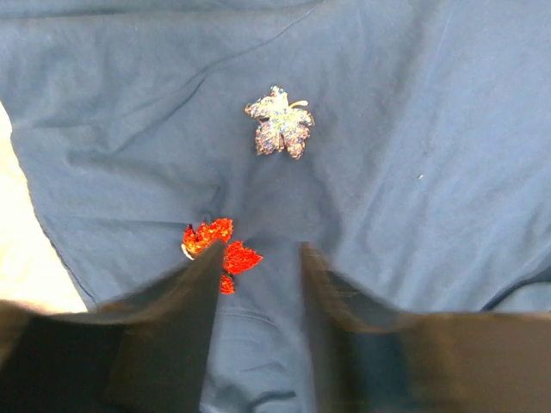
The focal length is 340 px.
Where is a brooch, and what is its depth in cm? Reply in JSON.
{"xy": [281, 129], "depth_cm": 19.6}
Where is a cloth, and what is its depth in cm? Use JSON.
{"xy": [419, 182], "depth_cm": 21.5}
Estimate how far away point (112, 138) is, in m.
0.184
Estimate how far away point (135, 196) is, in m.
0.191
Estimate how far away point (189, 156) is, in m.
0.192
